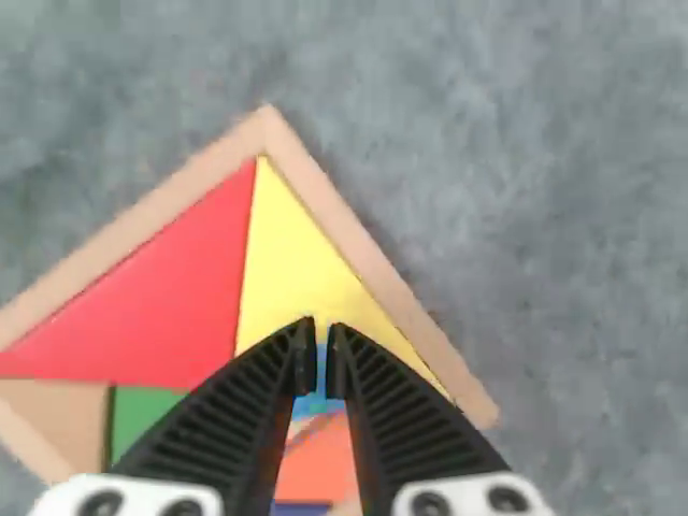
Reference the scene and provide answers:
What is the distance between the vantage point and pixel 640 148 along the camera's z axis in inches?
6.04

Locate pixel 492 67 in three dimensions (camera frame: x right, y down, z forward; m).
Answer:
(0.046, -0.055, 0.146)

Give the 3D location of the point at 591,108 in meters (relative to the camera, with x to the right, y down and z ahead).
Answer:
(0.078, -0.044, 0.150)

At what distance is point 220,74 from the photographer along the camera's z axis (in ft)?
0.47

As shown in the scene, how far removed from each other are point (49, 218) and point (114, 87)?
1.72 inches

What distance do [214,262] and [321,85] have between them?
0.06m

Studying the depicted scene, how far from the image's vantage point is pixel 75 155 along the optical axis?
14.4 centimetres

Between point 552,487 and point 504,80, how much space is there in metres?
0.14

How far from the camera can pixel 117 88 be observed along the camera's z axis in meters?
0.14

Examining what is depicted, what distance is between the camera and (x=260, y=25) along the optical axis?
0.458 ft

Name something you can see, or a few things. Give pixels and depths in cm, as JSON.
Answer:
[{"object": "red triangle", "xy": [162, 302], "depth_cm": 13.9}, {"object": "yellow triangle", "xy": [285, 270], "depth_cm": 14.0}]

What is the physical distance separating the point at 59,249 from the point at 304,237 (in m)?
0.08

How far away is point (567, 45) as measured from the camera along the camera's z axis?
146 mm

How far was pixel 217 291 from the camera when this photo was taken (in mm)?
140

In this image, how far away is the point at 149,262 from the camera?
137mm
